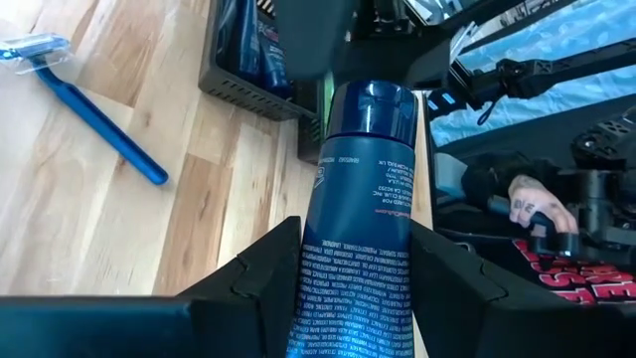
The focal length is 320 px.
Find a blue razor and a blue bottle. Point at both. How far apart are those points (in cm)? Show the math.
Blue razor: pixel (32, 48), depth: about 19.2 cm
Blue bottle: pixel (352, 318), depth: about 8.2 cm
Offset in the image plane: about 21.5 cm
Depth offset = 19.2 - 8.2 = 11.0 cm
Total distance = sqrt(offset in the image plane^2 + depth offset^2) = sqrt(21.5^2 + 11.0^2) = 24.2 cm
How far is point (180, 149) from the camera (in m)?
0.258
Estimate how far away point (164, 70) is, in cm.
26.5
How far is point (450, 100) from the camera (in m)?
0.797
